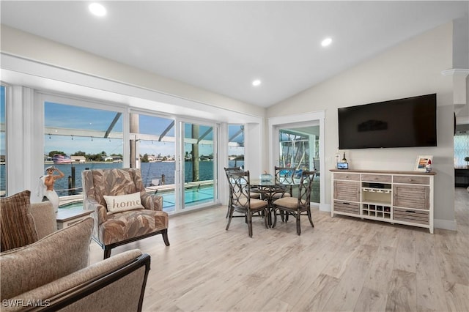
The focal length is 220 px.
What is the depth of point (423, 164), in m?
3.59
